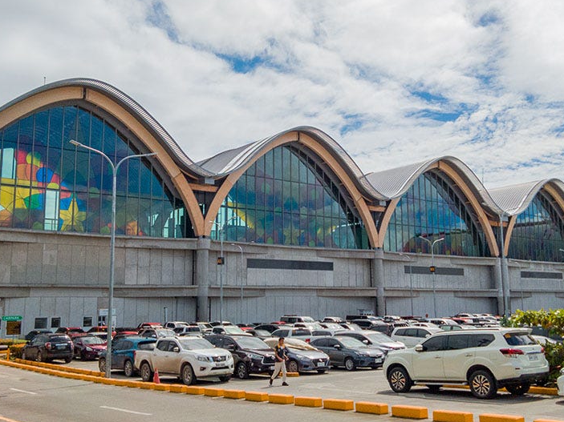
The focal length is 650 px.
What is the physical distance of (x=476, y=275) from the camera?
75545 mm

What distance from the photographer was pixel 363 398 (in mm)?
18063

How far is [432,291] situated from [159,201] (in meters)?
32.7

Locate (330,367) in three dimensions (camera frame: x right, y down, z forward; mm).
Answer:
(2208, 7038, 29234)

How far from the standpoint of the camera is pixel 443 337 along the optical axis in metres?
17.9

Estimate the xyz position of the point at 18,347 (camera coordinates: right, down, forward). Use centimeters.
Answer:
(-1508, 785, 3820)

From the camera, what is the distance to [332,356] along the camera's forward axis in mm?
28640

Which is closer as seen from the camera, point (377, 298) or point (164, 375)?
point (164, 375)

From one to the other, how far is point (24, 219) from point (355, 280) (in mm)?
31667

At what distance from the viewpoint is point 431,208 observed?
237ft

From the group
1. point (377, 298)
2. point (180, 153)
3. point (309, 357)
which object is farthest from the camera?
point (377, 298)

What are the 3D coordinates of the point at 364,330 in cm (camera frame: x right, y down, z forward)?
(470, 677, 3683)

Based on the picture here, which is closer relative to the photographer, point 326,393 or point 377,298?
point 326,393

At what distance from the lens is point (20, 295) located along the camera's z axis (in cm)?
4809

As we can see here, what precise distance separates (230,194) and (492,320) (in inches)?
965

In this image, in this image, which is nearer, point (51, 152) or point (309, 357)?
point (309, 357)

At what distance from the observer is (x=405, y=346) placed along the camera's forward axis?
3084 centimetres

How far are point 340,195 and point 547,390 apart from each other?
161 ft

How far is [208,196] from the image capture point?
189 ft

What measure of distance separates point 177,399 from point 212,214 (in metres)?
37.7

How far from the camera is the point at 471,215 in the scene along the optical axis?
75928mm

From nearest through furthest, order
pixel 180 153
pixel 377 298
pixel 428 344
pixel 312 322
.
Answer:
pixel 428 344
pixel 312 322
pixel 180 153
pixel 377 298

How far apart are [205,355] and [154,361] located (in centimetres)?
260
